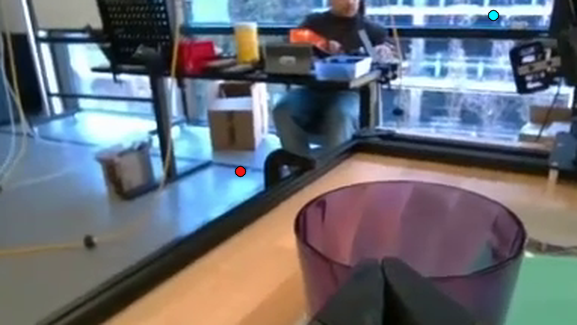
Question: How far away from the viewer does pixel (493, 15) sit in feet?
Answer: around 10.3 feet

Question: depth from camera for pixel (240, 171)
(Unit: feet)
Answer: around 11.1 feet

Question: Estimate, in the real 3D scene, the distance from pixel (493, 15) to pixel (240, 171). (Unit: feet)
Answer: around 6.4 feet

